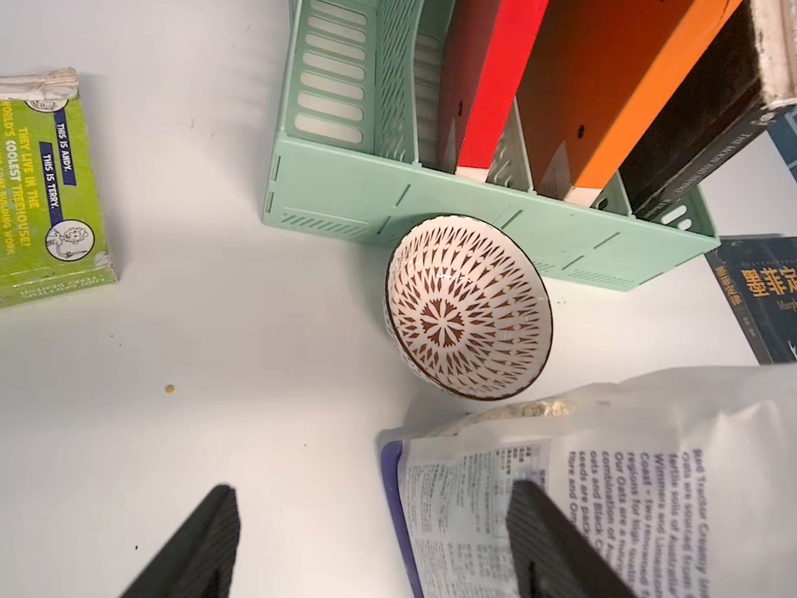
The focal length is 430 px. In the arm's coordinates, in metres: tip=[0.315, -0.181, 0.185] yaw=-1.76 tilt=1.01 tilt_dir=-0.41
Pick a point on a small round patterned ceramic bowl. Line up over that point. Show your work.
Small round patterned ceramic bowl: at (467, 308)
Where the gripper would land: (269, 497)
Offset right in the image ≈ 0.127 m
Offset up in the image ≈ 0.112 m
Image right, in the arm's axes = (cos(yaw), sin(yaw)) = (cos(-1.76), sin(-1.76)) = (-0.188, -0.982)
Image up, in the arm's axes = (-sin(yaw), cos(yaw)) = (0.982, -0.188)
Move = offset right · image right + offset up · image up = 0.127 · (-0.188, -0.982) + 0.112 · (0.982, -0.188) = (0.086, -0.146) m
Goal = tip + move = (0.315, -0.181) + (0.086, -0.146) = (0.401, -0.327) m
Length of the move = √(0.086² + (-0.146)²) = 0.169 m
Lined up before the move (within 0.02 m)? 0.169 ≥ 0.02, so no
